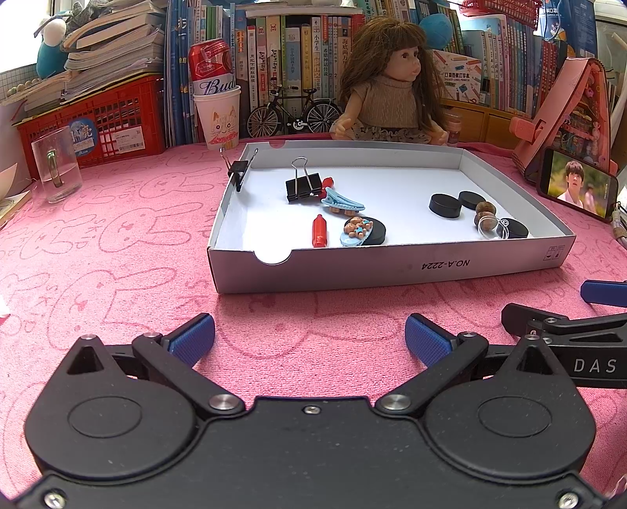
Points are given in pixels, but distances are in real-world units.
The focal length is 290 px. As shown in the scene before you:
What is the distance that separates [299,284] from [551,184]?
41.5 cm

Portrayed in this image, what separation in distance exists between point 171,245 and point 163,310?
73 mm

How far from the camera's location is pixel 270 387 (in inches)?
5.06

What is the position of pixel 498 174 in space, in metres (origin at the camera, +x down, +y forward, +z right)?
(-0.088, 0.296, 0.228)

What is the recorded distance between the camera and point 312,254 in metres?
0.162

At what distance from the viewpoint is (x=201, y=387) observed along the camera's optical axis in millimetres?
64

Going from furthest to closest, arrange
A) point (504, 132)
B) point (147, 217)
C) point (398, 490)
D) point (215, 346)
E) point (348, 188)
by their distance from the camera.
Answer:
point (504, 132)
point (348, 188)
point (147, 217)
point (215, 346)
point (398, 490)

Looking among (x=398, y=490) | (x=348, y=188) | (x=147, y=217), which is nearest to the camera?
(x=398, y=490)

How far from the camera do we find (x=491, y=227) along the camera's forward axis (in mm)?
238

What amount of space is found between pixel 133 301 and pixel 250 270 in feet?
0.292

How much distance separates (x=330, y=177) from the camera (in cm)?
30.2

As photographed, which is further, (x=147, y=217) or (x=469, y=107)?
(x=469, y=107)

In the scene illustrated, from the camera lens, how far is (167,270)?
7.71 inches

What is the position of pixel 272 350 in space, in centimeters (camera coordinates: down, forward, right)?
(5.5, 14.7, -2.1)

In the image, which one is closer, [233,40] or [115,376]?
[115,376]

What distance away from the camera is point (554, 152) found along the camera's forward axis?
0.313 metres

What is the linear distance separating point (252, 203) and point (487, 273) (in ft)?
0.702

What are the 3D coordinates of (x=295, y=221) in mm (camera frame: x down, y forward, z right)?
(-22, 247, -14)

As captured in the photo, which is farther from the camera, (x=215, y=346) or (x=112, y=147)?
(x=112, y=147)

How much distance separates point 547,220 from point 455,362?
24.8cm

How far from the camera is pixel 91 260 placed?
0.662ft

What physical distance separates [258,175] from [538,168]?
42.0 centimetres

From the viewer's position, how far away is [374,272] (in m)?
0.175
